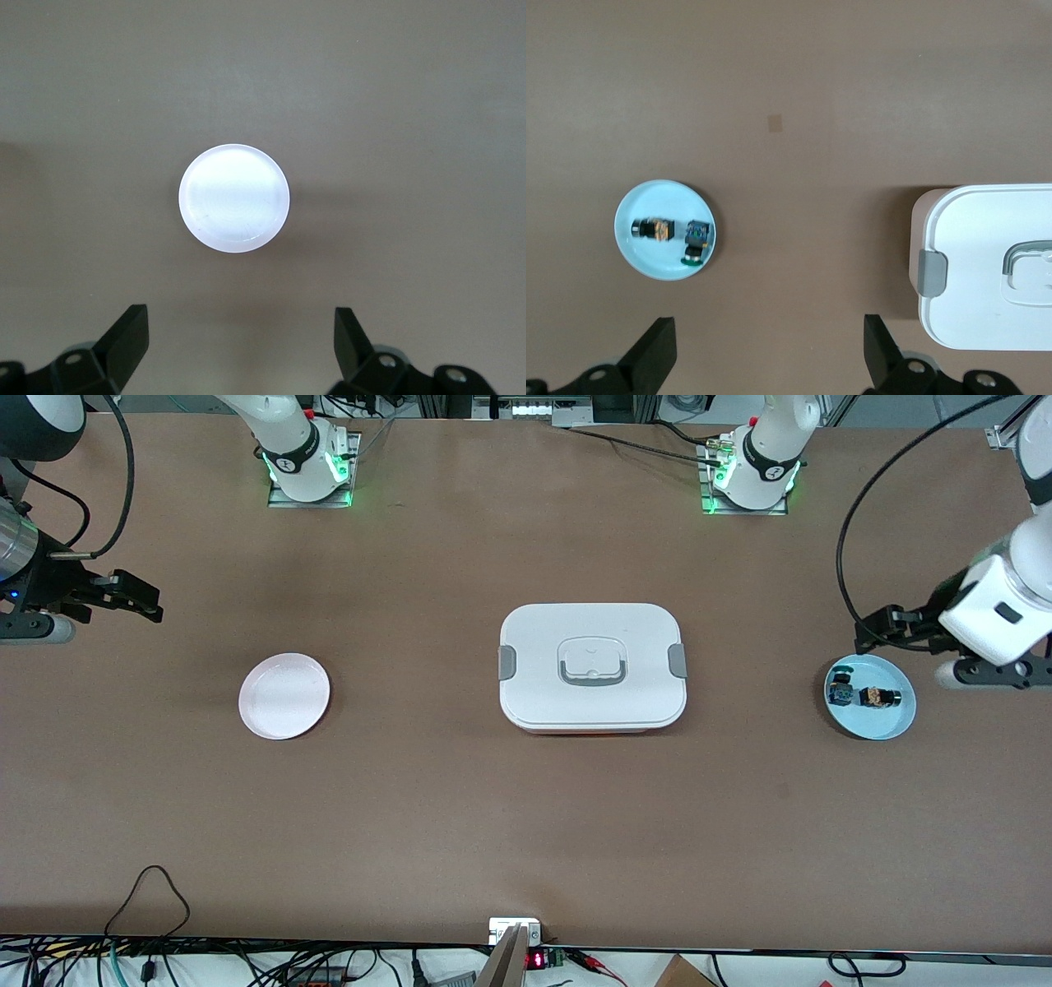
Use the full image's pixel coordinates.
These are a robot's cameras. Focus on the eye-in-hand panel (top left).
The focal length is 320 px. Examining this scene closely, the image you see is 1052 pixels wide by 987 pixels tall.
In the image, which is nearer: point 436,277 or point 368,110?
point 368,110

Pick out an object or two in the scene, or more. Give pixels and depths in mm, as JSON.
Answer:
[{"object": "pink plate", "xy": [234, 198], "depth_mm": 549}]

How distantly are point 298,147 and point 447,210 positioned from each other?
28.9cm

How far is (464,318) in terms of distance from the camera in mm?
598

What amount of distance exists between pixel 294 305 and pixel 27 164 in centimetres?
52.8

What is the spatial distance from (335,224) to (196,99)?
1.042 ft

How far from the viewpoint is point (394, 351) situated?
1.994 ft

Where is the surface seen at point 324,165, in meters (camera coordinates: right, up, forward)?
(0.101, 0.058, 0.545)

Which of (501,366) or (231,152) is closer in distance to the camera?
(231,152)

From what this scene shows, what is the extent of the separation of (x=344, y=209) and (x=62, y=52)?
53.3cm

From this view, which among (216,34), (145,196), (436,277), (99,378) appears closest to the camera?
(99,378)

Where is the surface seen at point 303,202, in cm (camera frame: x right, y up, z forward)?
(6.7, -0.5, 55.5)

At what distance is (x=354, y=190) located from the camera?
0.554 meters

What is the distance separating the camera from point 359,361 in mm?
114

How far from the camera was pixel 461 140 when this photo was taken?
542 millimetres

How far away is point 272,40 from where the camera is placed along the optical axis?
1.668ft

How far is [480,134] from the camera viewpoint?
541 mm

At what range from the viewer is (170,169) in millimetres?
542
